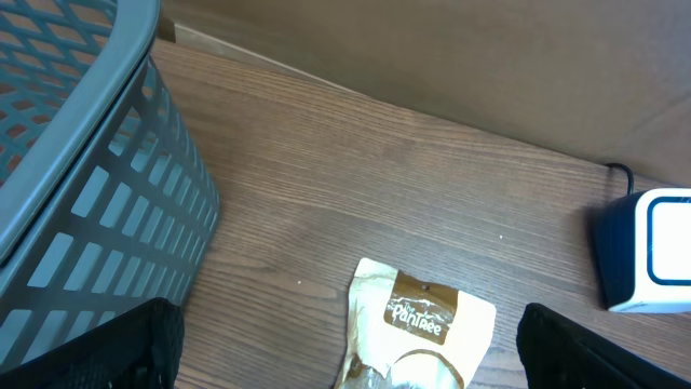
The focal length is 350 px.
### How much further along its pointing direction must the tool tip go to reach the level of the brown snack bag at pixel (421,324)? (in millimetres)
192 mm

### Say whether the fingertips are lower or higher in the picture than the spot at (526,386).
higher

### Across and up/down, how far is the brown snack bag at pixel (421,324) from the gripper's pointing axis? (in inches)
3.0 in to the right / 8.0 in down

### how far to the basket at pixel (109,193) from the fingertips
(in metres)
0.160 m

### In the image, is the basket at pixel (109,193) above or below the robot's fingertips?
above

